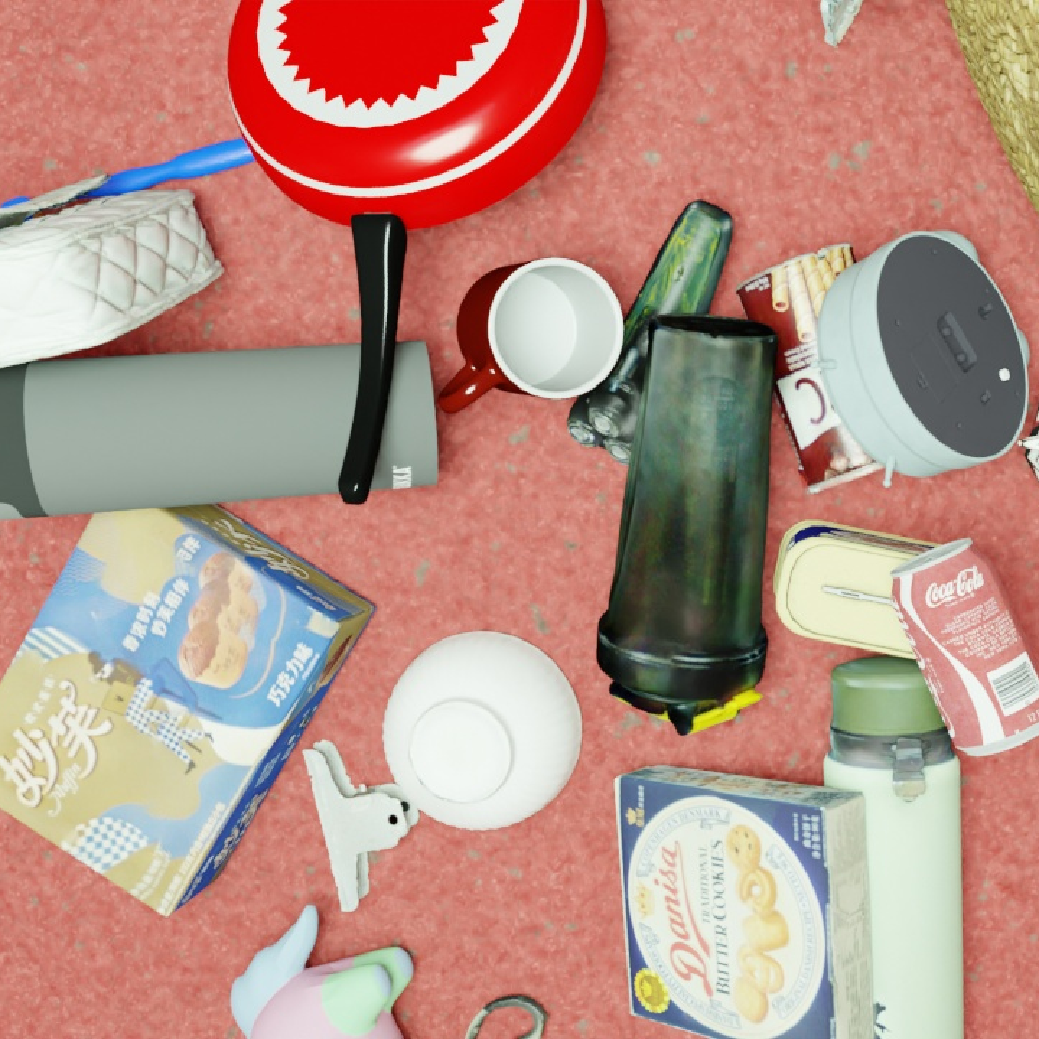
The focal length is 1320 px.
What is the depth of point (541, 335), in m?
0.682
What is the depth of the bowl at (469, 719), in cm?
76.6
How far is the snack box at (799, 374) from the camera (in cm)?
72.7
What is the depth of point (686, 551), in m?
0.663
